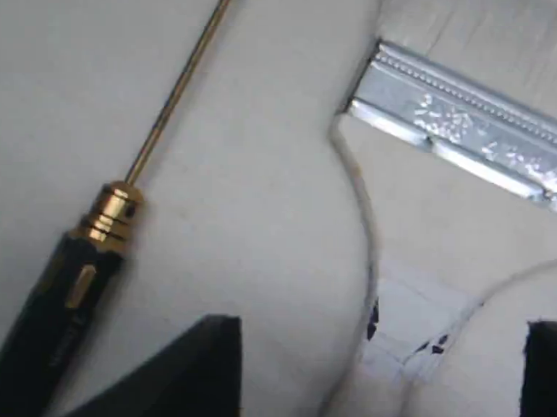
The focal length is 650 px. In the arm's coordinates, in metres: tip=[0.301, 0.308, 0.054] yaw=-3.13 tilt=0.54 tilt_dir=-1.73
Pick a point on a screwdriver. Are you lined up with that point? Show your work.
Screwdriver: pixel (35, 354)
Going straight down, the gripper lands at: (353, 348)
Offset right in the picture ≈ -0.086 m
Offset up in the picture ≈ -0.002 m
Picture right, in the arm's axes = (cos(yaw), sin(yaw)) = (cos(-3.13), sin(-3.13)) = (-1.000, -0.012)
Picture up, in the arm's axes = (-sin(yaw), cos(yaw)) = (0.012, -1.000)
Move = offset right × picture right + offset up × picture up = -0.086 × (-1.000, -0.012) + (-0.002) × (0.012, -1.000) = (0.086, 0.003) m
Target = tip + move = (0.301, 0.308) + (0.086, 0.003) = (0.387, 0.311) m
Length of the move = √(0.086² + 0.003²) = 0.086 m
Lined up (within 0.02 m)? 0.086 ≥ 0.02, so no
